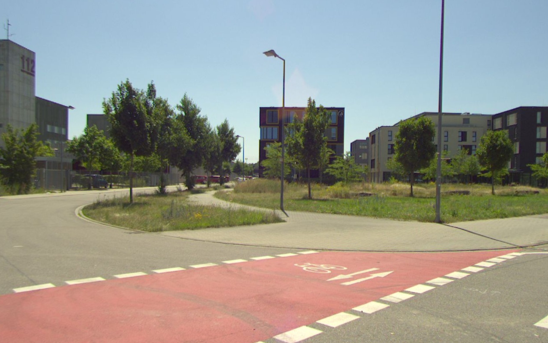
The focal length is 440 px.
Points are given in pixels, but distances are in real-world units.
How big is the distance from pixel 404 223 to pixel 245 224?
208 inches

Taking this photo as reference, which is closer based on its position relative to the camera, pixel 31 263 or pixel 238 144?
pixel 31 263

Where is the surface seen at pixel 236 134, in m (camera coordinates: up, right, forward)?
(5.08, -5.47, 62.90)

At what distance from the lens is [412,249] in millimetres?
10029

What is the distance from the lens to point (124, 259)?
8.05 m

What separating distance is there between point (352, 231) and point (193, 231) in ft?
15.4

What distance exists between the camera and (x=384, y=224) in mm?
14541

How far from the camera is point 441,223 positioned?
14.7 meters

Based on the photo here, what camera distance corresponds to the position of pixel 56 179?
1871 inches

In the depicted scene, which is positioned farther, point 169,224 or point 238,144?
point 238,144

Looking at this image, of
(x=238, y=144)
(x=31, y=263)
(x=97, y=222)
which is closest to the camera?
(x=31, y=263)

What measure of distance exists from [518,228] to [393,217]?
4.23 meters

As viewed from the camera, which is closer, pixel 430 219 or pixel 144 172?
pixel 430 219

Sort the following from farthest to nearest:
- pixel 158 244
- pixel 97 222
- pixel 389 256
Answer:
pixel 97 222 → pixel 158 244 → pixel 389 256

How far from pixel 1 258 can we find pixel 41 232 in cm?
396

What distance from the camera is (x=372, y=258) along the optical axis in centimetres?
878

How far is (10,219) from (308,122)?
67.9 ft

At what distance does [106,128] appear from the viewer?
2235cm

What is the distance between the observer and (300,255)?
8936 millimetres

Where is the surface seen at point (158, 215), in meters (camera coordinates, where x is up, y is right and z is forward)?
(-1.46, -4.02, 15.09)

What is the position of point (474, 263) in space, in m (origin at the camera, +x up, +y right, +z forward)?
(-1.62, 3.67, 8.13)

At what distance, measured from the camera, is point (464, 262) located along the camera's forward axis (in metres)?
8.21

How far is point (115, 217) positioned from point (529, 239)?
12.6m
